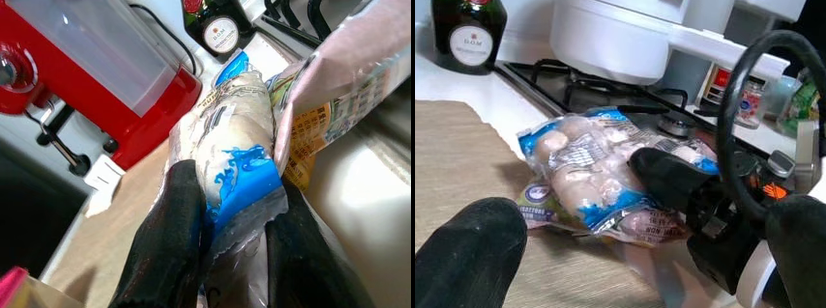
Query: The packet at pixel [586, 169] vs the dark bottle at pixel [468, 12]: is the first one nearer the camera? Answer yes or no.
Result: Yes.
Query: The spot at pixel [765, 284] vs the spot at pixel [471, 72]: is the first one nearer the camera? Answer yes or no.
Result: Yes.
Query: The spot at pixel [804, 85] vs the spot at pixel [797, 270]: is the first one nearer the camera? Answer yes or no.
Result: No.
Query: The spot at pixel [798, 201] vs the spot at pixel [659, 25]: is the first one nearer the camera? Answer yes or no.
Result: Yes.
